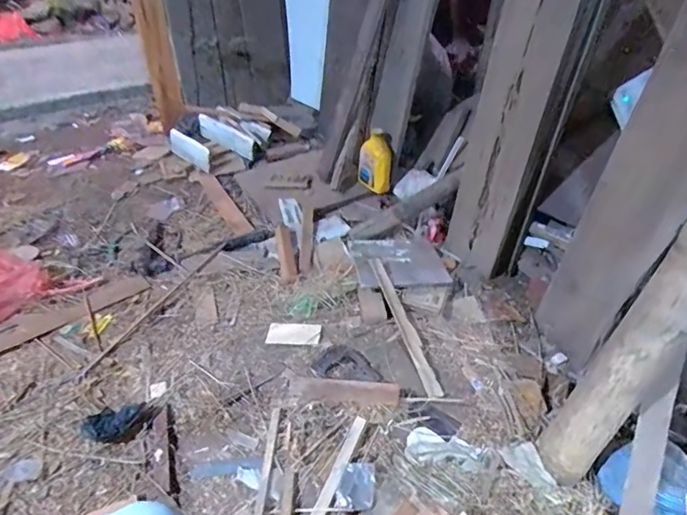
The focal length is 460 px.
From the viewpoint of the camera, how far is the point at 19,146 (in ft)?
5.527

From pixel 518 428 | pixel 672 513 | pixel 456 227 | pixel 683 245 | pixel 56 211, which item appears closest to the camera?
pixel 683 245

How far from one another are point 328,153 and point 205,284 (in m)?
0.620

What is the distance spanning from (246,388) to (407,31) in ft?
3.347

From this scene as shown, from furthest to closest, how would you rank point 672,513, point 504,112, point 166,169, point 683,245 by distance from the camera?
1. point 166,169
2. point 504,112
3. point 672,513
4. point 683,245

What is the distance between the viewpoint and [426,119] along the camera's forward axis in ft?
4.860

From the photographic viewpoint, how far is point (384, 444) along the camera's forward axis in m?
0.847

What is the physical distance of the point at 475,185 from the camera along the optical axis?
1.161 m

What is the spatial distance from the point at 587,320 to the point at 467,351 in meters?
0.249

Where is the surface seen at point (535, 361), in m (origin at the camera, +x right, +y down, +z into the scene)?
(0.414, 0.224, 0.989)

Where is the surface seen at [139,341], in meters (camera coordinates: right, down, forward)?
(-0.458, 0.189, 1.032)

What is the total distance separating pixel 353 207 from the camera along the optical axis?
1474 millimetres

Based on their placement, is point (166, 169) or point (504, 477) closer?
point (504, 477)

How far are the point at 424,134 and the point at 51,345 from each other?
1.191 meters

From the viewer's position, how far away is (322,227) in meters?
1.348

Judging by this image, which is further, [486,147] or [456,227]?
[456,227]

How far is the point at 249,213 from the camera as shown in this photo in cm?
149.8

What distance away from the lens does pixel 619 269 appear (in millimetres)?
866

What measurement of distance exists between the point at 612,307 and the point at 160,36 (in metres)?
1.821

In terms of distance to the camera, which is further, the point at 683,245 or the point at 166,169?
the point at 166,169

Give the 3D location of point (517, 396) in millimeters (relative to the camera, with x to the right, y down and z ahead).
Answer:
(351, 281, 928)

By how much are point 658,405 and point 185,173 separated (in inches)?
57.79

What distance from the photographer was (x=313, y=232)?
4.196 feet
